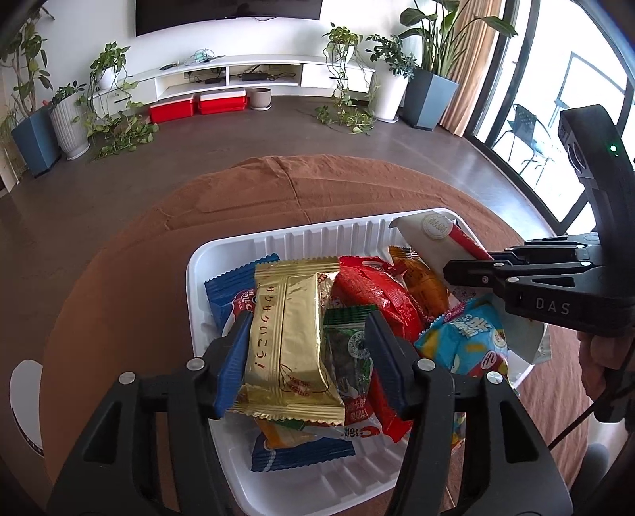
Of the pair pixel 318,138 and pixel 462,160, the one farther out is pixel 462,160.
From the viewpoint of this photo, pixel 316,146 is 1.4 m away.
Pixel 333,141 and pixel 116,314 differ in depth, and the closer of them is pixel 116,314.
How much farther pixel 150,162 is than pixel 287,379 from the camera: 1.1 m.
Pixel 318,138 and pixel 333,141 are 0.1 m apart.
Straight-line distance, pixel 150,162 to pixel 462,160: 2.5 m.
